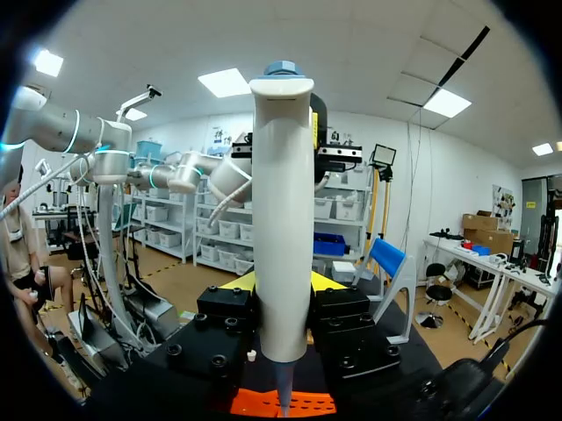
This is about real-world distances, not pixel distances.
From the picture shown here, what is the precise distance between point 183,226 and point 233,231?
2.809ft

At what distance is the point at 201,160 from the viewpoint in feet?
2.532

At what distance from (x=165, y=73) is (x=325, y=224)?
3.161 m

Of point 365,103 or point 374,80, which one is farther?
point 365,103

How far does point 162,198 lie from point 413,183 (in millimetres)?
4220

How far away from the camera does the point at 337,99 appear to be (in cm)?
228.2

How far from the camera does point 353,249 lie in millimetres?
2494

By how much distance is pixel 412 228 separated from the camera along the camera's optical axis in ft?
7.919

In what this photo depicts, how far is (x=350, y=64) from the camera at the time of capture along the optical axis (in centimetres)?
146.8

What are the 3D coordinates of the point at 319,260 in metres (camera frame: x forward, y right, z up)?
(2.459, 0.475, -0.767)

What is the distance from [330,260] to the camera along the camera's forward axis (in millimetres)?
2477

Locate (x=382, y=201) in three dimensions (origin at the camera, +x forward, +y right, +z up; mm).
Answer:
(2460, 1433, 50)

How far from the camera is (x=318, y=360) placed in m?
0.324

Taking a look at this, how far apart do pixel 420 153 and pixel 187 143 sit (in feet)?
13.898

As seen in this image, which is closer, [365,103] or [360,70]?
[360,70]

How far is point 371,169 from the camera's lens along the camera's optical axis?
6.663 ft

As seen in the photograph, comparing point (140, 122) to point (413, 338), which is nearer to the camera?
point (413, 338)

